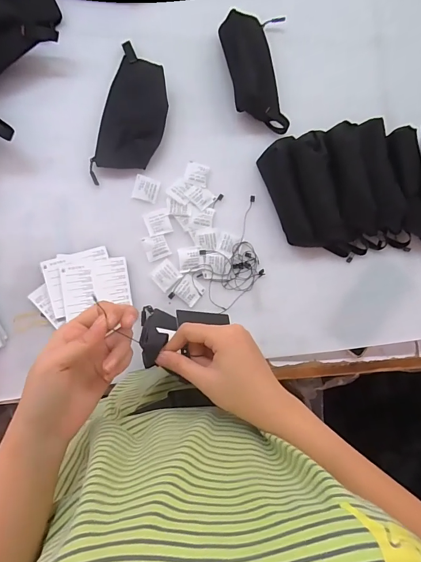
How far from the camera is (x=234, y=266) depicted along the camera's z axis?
59.1 cm

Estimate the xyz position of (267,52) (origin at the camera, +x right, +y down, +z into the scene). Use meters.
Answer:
(0.098, -0.391, 0.619)

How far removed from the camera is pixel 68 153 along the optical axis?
570 mm

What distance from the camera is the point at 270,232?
23.92 inches

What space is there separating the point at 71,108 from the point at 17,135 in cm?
9.4

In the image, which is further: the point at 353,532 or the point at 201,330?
the point at 201,330

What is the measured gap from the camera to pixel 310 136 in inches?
22.94

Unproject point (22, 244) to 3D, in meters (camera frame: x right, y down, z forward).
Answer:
(-0.293, -0.056, 0.555)

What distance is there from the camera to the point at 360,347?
0.602 metres

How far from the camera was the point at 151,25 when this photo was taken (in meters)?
0.623

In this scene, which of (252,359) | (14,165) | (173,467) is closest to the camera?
(173,467)

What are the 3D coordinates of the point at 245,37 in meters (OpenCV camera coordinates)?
(0.055, -0.386, 0.574)

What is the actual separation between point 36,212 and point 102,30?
0.329m

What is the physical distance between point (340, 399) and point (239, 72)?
77.9 centimetres

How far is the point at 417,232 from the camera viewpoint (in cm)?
61.4

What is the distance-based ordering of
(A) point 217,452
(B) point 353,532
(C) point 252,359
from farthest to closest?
(C) point 252,359 > (A) point 217,452 > (B) point 353,532

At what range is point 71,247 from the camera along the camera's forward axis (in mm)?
572

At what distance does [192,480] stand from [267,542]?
0.062 metres

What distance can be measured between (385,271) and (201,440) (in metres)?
0.474

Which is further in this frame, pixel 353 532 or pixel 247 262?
pixel 247 262

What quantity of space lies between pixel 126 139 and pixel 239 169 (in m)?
0.192

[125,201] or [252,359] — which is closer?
[252,359]

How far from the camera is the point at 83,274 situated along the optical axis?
0.554m
